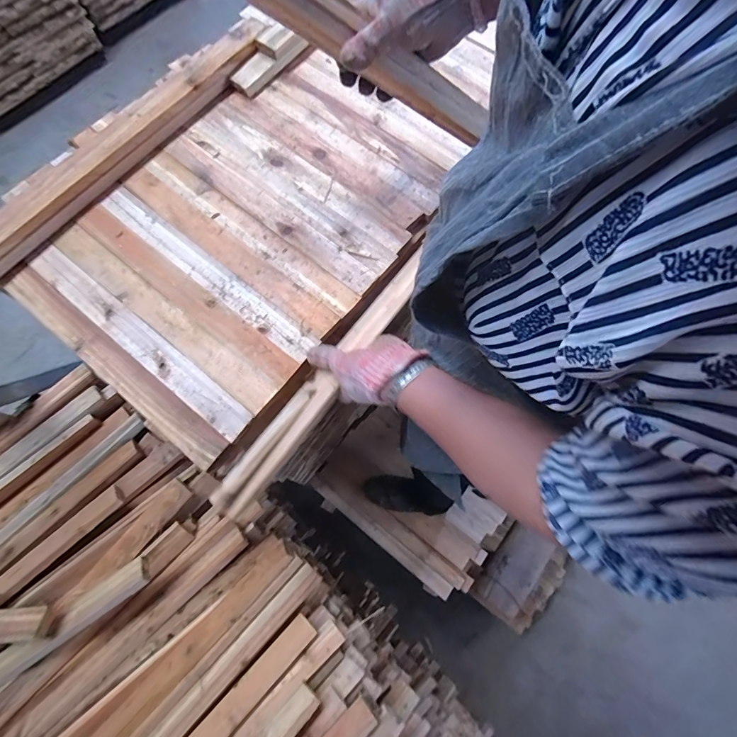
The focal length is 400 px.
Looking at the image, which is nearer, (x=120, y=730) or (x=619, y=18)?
(x=619, y=18)

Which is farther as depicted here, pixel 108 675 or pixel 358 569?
pixel 358 569

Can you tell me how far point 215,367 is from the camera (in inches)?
19.81

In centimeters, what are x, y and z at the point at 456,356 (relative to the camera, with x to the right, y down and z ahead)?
(8.8, -1.2, 39.8)

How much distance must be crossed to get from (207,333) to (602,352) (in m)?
0.471

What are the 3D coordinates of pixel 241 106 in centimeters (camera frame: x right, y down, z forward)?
(-20.5, -42.2, 64.2)

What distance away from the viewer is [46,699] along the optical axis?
2.037 ft

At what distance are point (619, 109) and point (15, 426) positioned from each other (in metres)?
1.016

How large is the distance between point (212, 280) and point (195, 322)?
6.3 cm

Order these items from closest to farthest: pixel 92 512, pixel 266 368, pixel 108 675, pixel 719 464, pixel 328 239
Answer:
1. pixel 719 464
2. pixel 266 368
3. pixel 328 239
4. pixel 108 675
5. pixel 92 512

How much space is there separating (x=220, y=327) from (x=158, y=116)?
0.345m

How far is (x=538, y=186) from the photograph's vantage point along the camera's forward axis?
0.159 m

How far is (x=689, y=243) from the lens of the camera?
0.402 ft

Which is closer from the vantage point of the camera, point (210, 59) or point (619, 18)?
point (619, 18)

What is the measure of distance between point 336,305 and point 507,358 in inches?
12.71

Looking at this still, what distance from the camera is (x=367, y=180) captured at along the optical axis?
60.6 cm

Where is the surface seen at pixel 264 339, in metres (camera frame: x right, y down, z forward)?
(-0.134, -0.038, 0.516)

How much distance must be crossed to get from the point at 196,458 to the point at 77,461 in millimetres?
491

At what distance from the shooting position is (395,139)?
62.9 cm

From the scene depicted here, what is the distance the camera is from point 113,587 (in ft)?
2.007

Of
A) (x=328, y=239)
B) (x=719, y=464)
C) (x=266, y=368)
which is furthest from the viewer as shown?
(x=328, y=239)

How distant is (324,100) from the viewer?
0.650m

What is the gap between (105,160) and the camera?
0.557 m
